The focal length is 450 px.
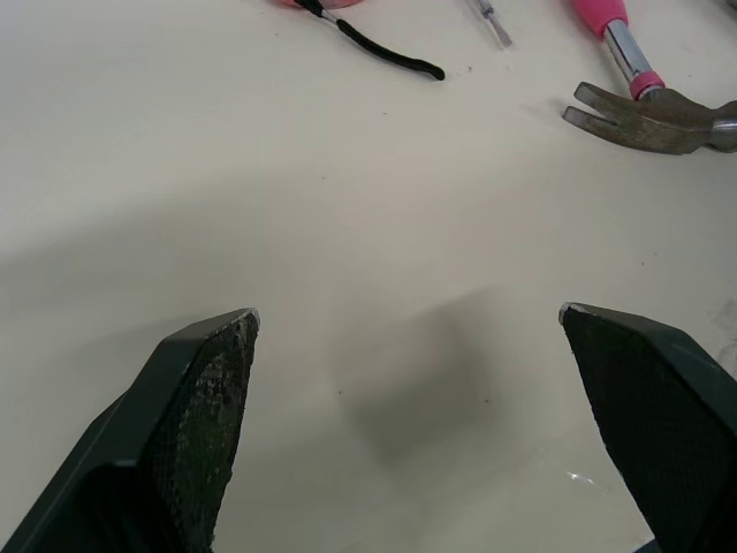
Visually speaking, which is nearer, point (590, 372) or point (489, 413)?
point (590, 372)

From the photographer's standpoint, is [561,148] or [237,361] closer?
[237,361]

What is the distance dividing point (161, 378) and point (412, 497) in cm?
7.4

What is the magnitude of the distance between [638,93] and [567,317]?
0.439 ft

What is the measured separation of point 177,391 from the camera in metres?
0.06

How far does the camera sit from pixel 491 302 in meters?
0.14

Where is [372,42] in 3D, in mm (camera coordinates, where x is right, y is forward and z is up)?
(1, 182, 94)

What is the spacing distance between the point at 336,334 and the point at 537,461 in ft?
0.20

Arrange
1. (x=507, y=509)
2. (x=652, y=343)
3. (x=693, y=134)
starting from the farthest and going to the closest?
1. (x=693, y=134)
2. (x=507, y=509)
3. (x=652, y=343)

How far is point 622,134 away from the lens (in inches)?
6.85

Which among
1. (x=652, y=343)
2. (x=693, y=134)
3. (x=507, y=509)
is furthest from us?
(x=693, y=134)

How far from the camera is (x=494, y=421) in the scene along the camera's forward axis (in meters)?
0.12

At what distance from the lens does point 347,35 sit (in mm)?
185

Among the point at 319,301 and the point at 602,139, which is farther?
the point at 602,139

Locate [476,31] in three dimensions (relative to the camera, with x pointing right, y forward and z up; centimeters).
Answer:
(4.6, 20.0, 10.8)

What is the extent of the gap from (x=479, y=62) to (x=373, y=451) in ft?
0.52

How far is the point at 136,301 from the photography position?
121 millimetres

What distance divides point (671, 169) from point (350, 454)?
16.5 centimetres

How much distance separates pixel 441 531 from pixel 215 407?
2.75 inches

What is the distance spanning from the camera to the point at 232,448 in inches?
3.26

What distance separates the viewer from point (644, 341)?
2.85 inches

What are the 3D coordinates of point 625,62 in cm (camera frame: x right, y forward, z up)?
(10.9, 19.3, 9.1)

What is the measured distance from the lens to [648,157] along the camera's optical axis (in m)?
0.18
